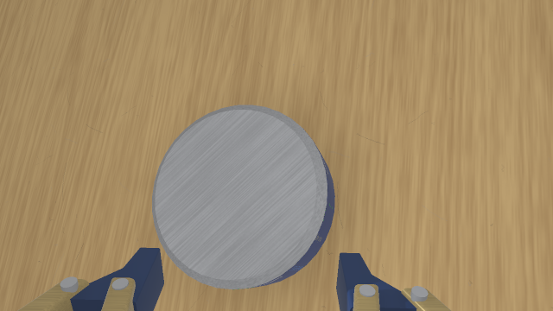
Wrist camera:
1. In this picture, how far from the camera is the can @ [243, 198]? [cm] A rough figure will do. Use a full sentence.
Relative to the camera, the can @ [243, 198] sits at a depth of 18 cm.
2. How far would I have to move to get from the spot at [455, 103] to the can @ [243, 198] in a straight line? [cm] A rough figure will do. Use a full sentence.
The distance separating the spot at [455, 103] and the can @ [243, 198] is roughly 11 cm.
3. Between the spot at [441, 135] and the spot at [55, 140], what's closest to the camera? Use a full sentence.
Comparing the spot at [441, 135] with the spot at [55, 140], the nearer to the camera is the spot at [441, 135].
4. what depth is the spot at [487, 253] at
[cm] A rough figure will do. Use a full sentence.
The scene depth at the spot at [487, 253] is 18 cm.
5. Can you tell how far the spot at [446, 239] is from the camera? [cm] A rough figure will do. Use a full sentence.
The spot at [446, 239] lies at roughly 18 cm from the camera.
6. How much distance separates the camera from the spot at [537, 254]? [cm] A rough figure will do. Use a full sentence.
The camera is separated from the spot at [537, 254] by 17 cm.
